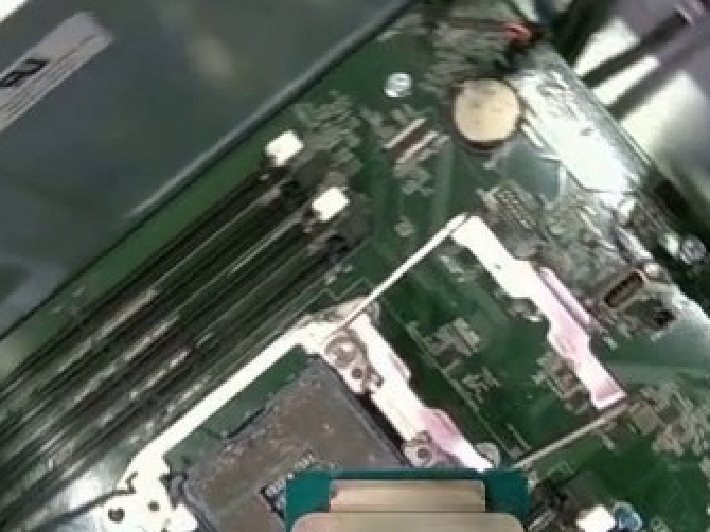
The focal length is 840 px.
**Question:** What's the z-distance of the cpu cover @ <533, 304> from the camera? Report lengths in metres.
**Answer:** Depth: 0.251m.

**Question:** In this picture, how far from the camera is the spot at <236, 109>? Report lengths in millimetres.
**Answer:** Maybe 234mm.

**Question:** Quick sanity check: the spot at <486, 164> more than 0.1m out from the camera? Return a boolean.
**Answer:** true

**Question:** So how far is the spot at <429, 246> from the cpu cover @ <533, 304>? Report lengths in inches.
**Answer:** Looks like 1.4in.

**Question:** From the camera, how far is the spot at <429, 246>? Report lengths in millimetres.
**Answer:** It's 251mm away.

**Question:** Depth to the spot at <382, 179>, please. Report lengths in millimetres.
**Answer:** Approximately 254mm.

